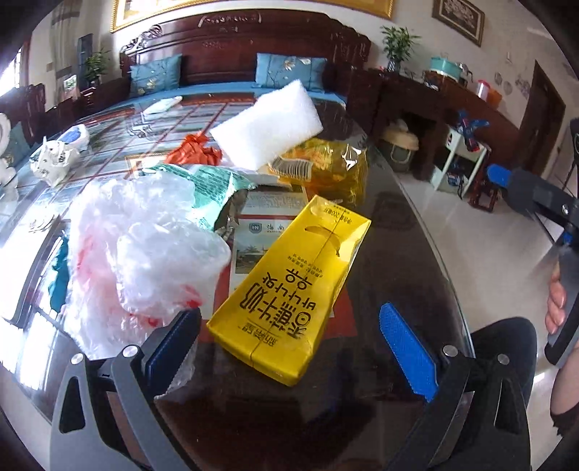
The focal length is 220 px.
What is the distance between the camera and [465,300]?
0.796 metres

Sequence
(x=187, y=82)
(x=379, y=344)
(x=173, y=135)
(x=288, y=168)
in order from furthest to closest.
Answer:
(x=187, y=82)
(x=173, y=135)
(x=288, y=168)
(x=379, y=344)

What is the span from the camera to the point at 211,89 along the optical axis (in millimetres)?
1155

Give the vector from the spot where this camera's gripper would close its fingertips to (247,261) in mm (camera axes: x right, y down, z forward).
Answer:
(-34, -20, 44)

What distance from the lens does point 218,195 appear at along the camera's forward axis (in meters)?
0.154

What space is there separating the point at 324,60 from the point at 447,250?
5.005 ft

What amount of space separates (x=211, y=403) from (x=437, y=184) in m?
1.874

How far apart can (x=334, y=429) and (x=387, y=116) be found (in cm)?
153.3

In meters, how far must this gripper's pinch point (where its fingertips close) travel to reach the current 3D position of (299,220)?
0.052

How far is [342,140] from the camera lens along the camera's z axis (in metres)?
0.393

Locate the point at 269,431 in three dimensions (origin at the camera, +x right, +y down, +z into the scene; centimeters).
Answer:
(-1.2, 10.7, 9.1)

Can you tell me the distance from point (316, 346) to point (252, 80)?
1869 millimetres

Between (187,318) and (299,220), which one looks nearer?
(187,318)

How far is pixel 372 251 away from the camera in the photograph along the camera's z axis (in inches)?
7.78

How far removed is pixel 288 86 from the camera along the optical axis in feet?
0.566

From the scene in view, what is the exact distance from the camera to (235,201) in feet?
0.521

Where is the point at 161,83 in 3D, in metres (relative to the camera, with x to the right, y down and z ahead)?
(-1.034, -1.273, 1.217)

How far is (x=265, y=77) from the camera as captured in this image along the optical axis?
1.239 metres

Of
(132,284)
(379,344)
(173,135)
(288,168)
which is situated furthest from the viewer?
(173,135)

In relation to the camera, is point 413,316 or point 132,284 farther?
point 413,316

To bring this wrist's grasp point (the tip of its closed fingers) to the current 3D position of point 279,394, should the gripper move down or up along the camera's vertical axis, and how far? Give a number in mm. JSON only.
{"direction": "down", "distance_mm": 55}

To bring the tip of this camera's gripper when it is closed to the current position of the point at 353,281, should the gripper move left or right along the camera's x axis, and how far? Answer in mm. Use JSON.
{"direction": "right", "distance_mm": 51}

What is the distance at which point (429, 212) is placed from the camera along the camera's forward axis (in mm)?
1226

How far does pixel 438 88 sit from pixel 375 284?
1830mm

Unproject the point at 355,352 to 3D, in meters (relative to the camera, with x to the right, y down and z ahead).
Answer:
(0.043, 0.074, 0.131)

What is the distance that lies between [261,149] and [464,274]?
1.219 m

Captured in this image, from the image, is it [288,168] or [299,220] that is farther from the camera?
[288,168]
